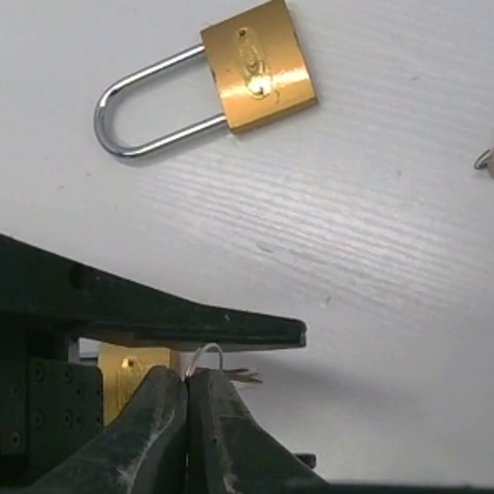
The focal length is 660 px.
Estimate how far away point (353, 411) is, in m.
0.307
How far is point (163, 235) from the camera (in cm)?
34.1
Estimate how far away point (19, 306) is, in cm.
17.1
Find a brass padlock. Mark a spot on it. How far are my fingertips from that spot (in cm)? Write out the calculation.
Where the fingertips would meet: pixel (187, 383), depth ≈ 14.9 cm
Brass padlock: pixel (253, 49), depth ≈ 31.9 cm
Forward = object depth − fingertip depth = 31.9 − 14.9 = 17.0 cm
Right of the fingertips ≈ 2.9 cm
Down from the fingertips ≈ -14.2 cm
Total distance = √(forward² + right² + down²) = √(17.0² + 2.9² + (-14.2)²) = 22.3 cm
